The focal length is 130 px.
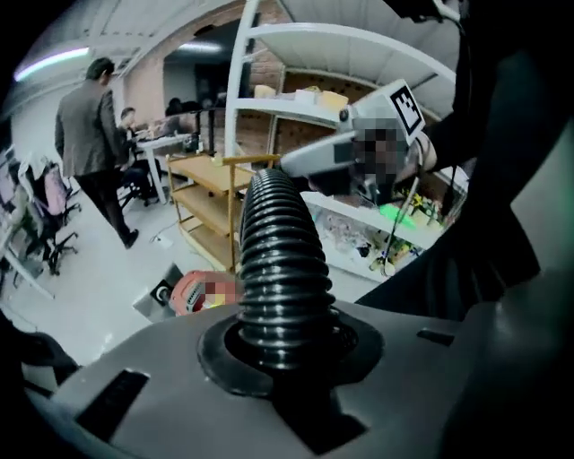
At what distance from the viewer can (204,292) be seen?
1.342 ft

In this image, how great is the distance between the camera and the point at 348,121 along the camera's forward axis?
0.463ft

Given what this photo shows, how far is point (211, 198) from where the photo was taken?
83.6cm

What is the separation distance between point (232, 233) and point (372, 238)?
1172 millimetres

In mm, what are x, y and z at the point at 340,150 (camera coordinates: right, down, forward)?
(51, -76, 116)

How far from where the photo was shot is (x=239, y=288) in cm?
49.5

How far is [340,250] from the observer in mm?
1017

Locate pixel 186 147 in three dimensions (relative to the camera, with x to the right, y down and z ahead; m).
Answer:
(-1.024, -0.822, 1.055)

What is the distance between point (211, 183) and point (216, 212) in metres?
0.275

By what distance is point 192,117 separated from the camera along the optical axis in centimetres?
121.5

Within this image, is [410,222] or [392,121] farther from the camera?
[410,222]

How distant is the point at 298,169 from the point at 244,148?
1.548 meters

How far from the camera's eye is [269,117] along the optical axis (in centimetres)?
107.3

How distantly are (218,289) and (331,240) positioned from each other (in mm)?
866

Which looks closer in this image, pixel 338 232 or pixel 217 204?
pixel 217 204

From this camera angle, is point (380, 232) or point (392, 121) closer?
point (392, 121)

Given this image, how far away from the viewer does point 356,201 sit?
68.4 cm
